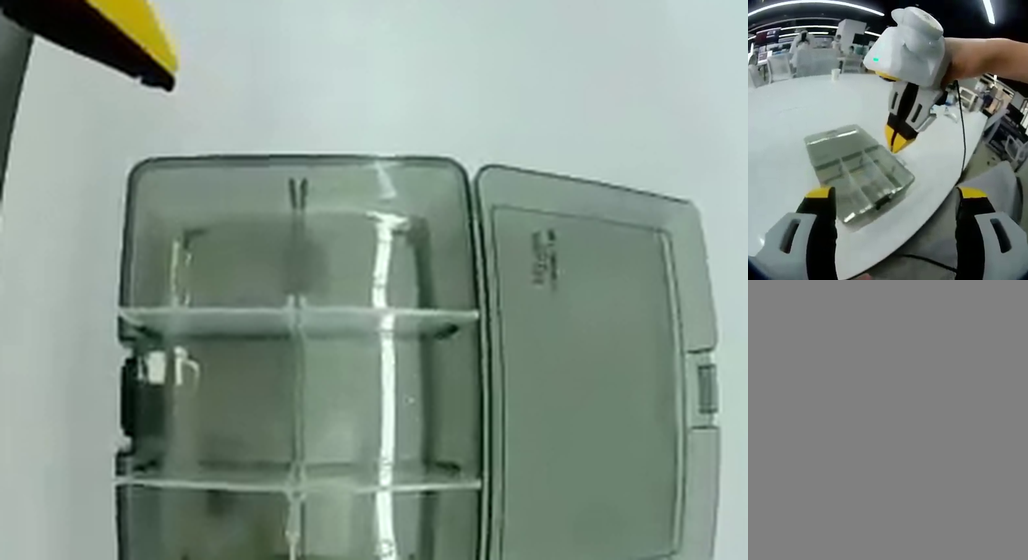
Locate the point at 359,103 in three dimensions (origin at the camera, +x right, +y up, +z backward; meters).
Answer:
(-0.004, 0.081, -0.244)

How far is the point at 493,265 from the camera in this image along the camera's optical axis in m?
0.196

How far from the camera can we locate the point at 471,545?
17.0cm

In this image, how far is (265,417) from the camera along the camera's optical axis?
20.4cm

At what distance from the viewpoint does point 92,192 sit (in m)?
0.218

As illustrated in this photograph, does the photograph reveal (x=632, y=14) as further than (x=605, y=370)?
Yes

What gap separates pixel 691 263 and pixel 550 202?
77mm

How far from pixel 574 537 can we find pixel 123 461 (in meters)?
0.166

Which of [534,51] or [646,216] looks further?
[534,51]

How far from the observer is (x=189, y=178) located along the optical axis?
0.608 feet

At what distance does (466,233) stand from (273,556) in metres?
0.141

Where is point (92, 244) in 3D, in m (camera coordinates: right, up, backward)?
(-0.117, 0.018, -0.212)

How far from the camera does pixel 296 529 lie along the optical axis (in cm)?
19.4

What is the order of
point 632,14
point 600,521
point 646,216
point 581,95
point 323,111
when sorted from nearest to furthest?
point 600,521, point 646,216, point 323,111, point 581,95, point 632,14

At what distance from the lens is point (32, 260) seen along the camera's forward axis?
0.206 metres

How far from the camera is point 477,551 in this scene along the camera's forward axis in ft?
0.553

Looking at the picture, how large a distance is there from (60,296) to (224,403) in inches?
3.32

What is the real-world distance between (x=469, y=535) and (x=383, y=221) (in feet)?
0.409

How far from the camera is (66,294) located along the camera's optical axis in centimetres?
20.5

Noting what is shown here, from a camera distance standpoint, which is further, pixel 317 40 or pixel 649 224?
pixel 317 40

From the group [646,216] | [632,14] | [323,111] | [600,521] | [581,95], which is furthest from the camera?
[632,14]

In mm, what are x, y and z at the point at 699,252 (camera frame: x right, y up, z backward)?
(149, 17, -219)

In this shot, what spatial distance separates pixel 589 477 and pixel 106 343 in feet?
0.661
